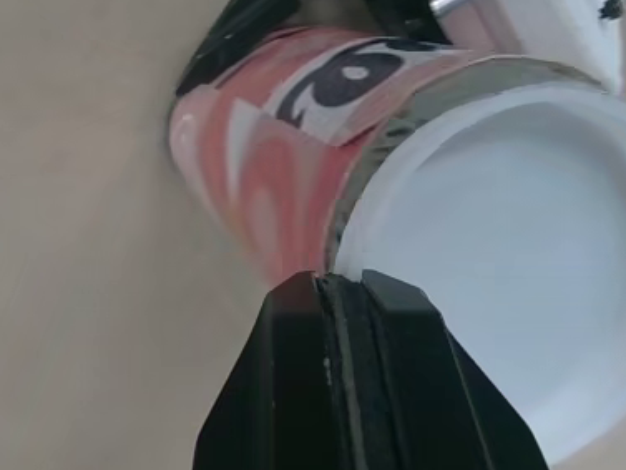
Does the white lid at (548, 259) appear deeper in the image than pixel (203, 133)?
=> no
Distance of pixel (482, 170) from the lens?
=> 11.5 centimeters
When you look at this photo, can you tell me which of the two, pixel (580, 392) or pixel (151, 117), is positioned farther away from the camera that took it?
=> pixel (151, 117)
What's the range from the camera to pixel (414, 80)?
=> 11.0 centimeters
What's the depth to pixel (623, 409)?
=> 12.7 centimeters
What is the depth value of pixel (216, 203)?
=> 18.3 centimeters
